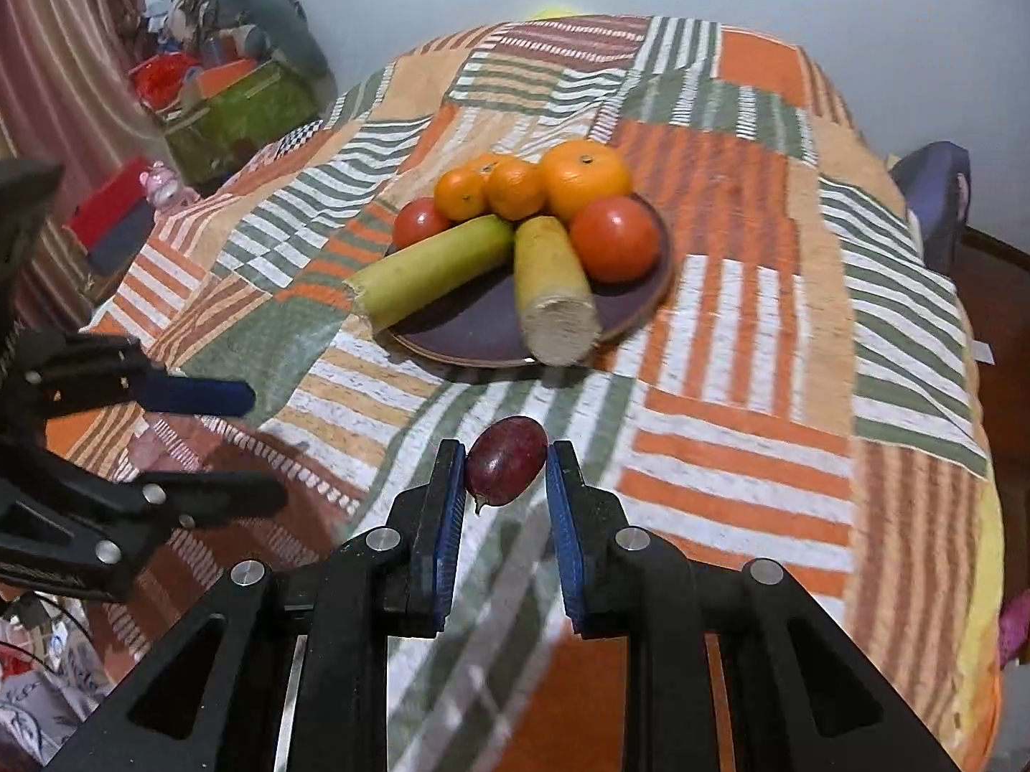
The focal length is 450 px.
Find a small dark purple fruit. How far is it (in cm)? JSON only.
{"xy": [505, 451], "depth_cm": 11.1}
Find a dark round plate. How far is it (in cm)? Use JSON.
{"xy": [629, 304], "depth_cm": 22.7}
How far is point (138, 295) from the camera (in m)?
0.340
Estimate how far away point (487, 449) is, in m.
0.113
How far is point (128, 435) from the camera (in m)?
0.222
